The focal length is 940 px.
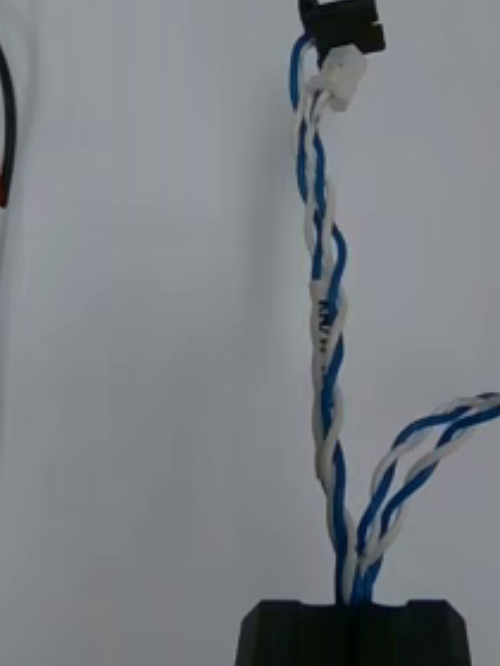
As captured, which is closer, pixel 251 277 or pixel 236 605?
pixel 251 277

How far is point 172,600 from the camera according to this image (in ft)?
0.664

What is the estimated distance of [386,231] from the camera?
0.566 ft

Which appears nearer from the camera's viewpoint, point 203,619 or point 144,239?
point 144,239

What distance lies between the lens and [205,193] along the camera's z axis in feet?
0.573

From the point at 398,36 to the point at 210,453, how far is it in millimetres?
88

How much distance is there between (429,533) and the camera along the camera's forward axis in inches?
7.51

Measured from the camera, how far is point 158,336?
0.185 metres

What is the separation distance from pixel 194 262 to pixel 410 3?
0.205 feet

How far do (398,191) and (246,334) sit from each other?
40 millimetres

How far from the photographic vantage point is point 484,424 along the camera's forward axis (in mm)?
182

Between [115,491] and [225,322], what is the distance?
1.63 inches

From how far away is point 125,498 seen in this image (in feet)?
0.644

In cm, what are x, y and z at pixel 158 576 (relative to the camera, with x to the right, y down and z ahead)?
(-1.8, 4.8, 20.1)

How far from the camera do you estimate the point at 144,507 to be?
0.645ft

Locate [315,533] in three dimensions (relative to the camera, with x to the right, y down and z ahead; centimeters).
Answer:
(1.3, 3.9, 19.4)

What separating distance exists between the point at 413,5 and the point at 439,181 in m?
0.032

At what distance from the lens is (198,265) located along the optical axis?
17.9cm

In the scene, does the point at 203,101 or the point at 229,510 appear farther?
the point at 229,510

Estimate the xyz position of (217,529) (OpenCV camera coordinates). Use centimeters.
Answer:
(-0.6, 3.8, 19.6)

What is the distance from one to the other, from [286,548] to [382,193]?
7.4 centimetres
